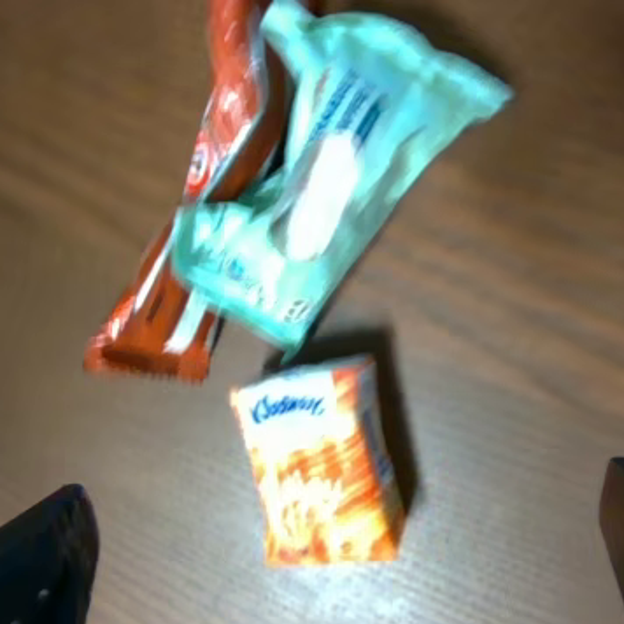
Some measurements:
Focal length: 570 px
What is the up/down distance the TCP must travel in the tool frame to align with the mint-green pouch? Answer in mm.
Up: 59 mm.

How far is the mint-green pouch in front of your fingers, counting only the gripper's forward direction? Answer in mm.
120 mm.

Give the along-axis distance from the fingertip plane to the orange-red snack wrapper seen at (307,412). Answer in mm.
97 mm.

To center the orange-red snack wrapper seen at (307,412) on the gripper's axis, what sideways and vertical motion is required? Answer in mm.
Left: 9 mm / down: 44 mm.

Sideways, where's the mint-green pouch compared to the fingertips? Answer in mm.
Right: 19 mm.

